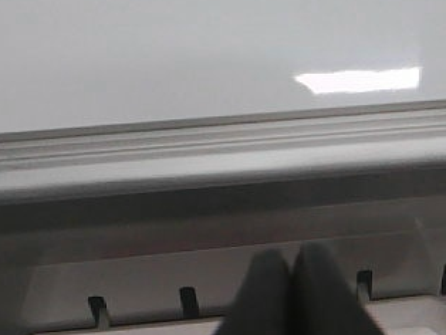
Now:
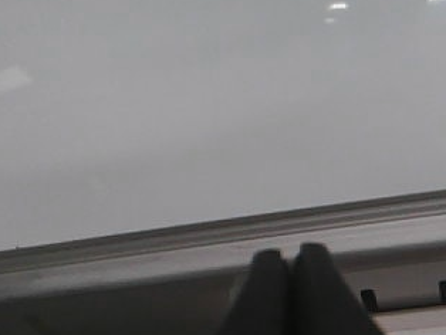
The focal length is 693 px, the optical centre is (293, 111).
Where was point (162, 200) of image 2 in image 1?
out of view
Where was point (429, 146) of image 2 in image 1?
[259, 63]
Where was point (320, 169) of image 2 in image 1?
[130, 80]
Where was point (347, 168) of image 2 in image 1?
[163, 81]
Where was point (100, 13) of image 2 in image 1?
out of view
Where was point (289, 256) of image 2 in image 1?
on the gripper
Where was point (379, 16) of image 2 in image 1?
out of view
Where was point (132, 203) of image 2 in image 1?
out of view
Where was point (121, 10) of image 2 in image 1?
out of view
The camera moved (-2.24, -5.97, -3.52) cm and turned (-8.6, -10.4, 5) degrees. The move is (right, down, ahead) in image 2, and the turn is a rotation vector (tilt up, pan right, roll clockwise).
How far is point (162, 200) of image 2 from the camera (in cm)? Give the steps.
Match in image 1: out of view, so can't triangulate
Depth ≈ 25.7 cm
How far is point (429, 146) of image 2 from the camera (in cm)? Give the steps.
Match in image 1: (259, 63)
Lens distortion: small
Corrected for the turn = (259, 63) rotated by (8.6, 10.4, -5) degrees = (377, -47)
Shift in y = -47 - 146 = -193 px
Pixels from centre = -47 - 111 = -158 px
Depth = (focal length · move down - pixels from centre · move ahead) / shift = (693 · (-5.97) - (-158) · (-3.52)) / (-193) = (-4137.21 - 556.16) / (-193) = -4693.37 / (-193) = 24.3 cm
